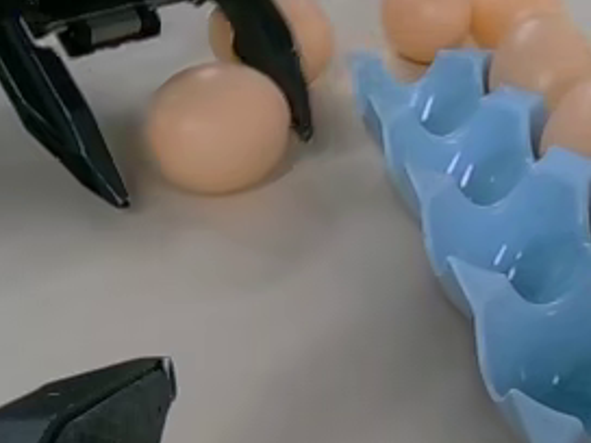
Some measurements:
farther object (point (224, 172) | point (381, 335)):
point (224, 172)
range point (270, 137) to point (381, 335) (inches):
3
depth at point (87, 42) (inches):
13
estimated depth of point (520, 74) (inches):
12
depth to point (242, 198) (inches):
13
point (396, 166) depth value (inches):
11
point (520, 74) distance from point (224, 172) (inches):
4
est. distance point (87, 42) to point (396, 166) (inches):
5
